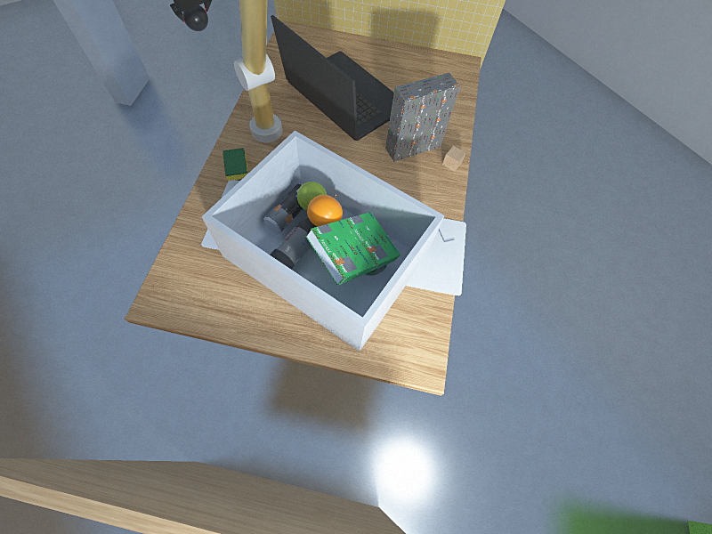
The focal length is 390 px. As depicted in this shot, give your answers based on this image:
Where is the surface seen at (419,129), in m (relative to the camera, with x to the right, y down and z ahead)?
(0.168, -0.363, 1.028)

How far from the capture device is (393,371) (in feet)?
2.749

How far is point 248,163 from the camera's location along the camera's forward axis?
1.076 metres

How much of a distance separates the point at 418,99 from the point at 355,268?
446mm

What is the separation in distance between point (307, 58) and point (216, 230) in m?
0.552

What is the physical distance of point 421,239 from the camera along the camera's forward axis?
79.0 centimetres

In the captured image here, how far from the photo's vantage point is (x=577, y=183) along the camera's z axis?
2298mm

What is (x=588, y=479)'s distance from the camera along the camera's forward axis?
1.592m

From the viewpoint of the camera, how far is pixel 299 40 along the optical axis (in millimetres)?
1001

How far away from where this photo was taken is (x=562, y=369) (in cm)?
179.2

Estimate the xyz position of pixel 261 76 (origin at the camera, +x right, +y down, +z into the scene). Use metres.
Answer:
(-0.228, -0.458, 0.940)

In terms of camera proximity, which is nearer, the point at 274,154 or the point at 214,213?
the point at 214,213

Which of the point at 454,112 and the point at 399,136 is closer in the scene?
the point at 399,136

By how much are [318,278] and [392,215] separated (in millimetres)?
227

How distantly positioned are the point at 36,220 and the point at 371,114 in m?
1.906

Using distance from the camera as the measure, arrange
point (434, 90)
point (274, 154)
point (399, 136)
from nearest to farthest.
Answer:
point (274, 154), point (434, 90), point (399, 136)

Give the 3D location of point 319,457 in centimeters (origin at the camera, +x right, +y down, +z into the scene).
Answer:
(-14.6, 77.1, 158.2)

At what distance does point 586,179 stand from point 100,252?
271.3 centimetres

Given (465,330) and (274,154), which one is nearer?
(274,154)

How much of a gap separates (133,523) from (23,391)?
1607mm

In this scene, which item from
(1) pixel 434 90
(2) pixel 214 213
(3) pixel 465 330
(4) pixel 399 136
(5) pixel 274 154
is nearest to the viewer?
(2) pixel 214 213

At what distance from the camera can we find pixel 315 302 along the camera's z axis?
2.513 ft

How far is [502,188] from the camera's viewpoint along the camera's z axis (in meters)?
2.255
